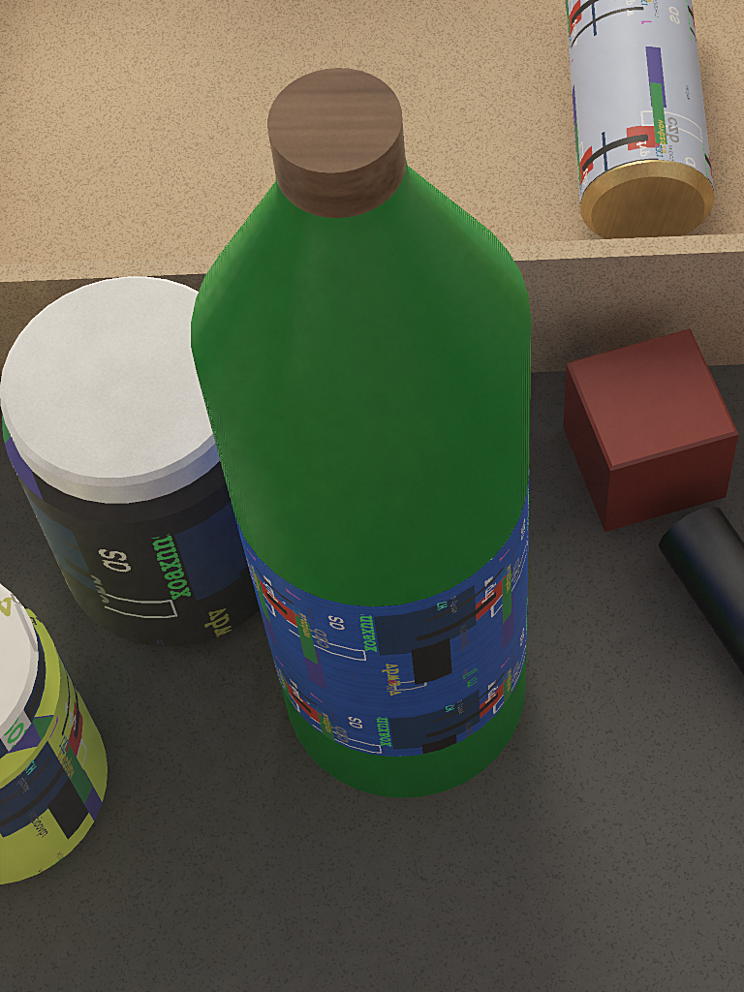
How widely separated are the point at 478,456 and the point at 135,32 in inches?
17.30

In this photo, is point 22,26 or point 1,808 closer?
point 1,808

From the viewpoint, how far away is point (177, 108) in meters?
0.824

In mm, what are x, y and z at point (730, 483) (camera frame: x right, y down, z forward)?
(137, -5, 718)

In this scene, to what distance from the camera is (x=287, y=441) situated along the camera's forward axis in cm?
46.3

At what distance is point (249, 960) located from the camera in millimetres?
640

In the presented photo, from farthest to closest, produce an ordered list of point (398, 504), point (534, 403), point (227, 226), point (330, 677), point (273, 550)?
point (227, 226)
point (534, 403)
point (330, 677)
point (273, 550)
point (398, 504)

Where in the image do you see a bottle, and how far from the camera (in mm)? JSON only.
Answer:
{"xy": [375, 444], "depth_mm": 459}

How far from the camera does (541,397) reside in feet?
2.436

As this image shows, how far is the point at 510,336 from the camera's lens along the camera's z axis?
18.49 inches

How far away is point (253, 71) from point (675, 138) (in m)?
0.203

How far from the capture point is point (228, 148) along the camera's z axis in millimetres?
811

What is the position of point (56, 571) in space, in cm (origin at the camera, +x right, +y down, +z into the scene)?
(-12.1, 2.9, 71.9)

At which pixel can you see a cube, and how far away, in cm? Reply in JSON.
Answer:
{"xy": [648, 429], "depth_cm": 67.6}

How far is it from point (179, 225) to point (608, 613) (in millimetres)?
251

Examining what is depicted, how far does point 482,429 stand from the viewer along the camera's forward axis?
0.471 meters

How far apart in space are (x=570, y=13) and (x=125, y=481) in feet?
1.057

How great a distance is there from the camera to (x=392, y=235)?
17.03 inches

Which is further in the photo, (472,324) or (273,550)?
(273,550)
